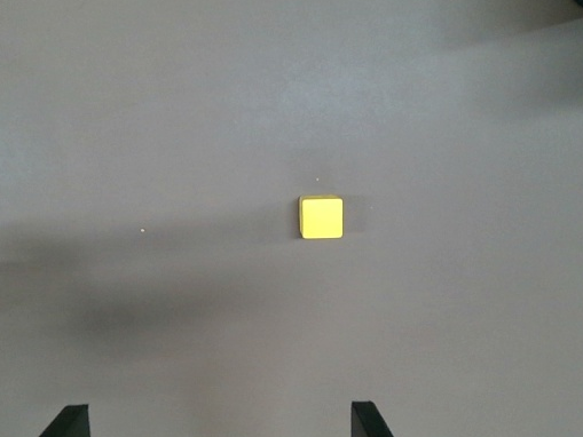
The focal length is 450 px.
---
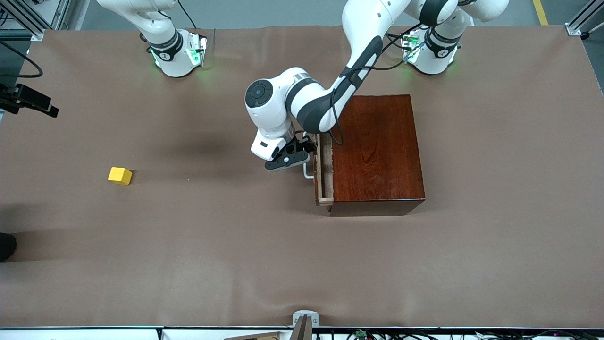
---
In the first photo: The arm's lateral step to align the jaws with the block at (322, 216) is 0.103 m right.
